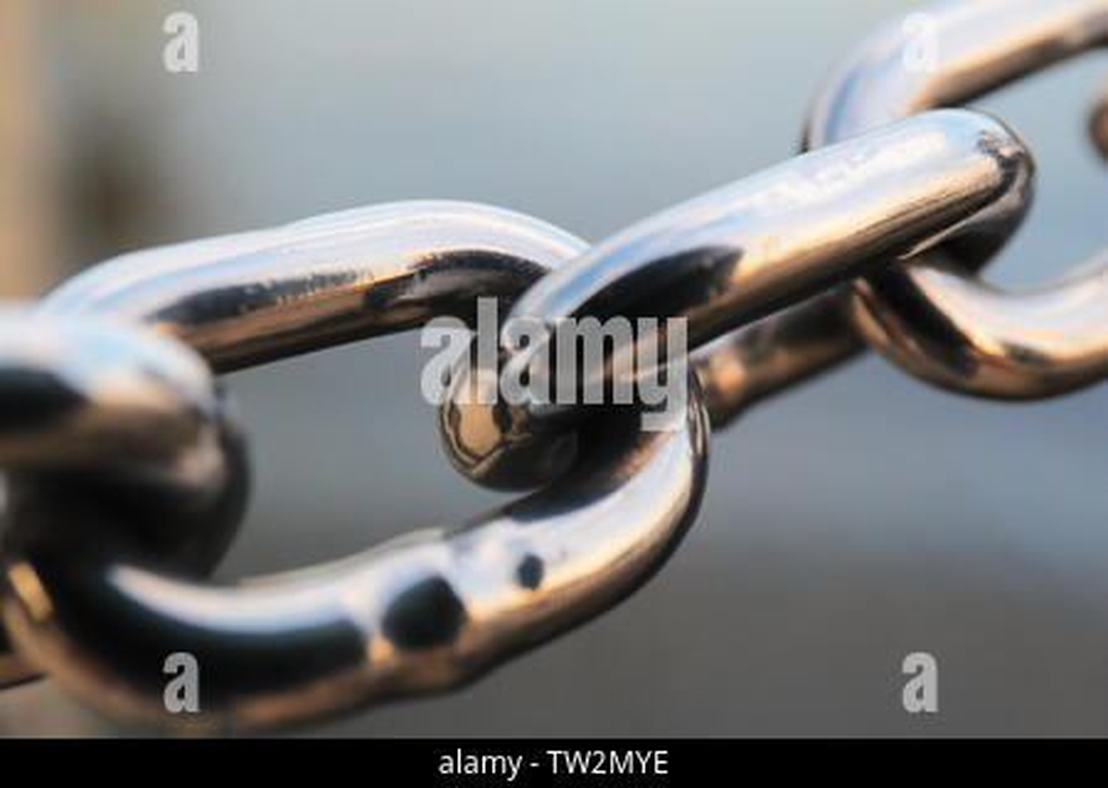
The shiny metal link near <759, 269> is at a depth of 160 mm.
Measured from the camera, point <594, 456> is 161 mm away.
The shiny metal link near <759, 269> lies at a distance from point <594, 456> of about 17 mm.
